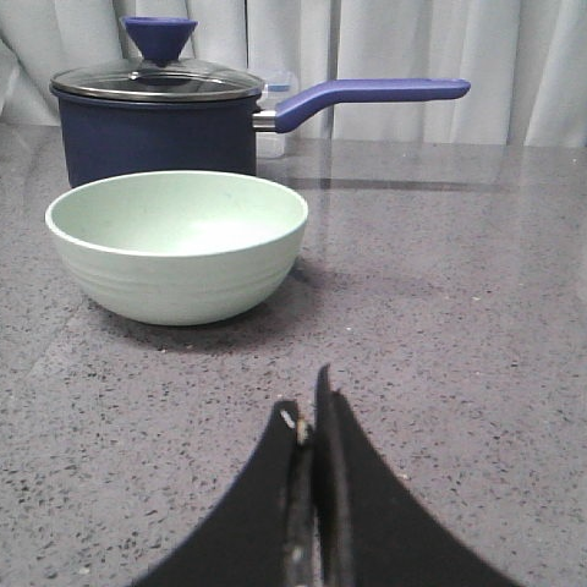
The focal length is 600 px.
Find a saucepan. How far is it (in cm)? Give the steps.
Location: (159, 110)
Edge pixels: (59, 104), (448, 78)
Span in pixels = sqrt((448 - 59)^2 + (104 - 78)^2) = 390 px
Physical span ≈ 30.7 cm
Depth = focal length * physical span / span in pixels = 600 * 30.7 / 390 = 47.2 cm
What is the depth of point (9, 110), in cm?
78.4
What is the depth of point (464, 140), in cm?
73.6
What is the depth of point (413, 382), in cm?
27.8
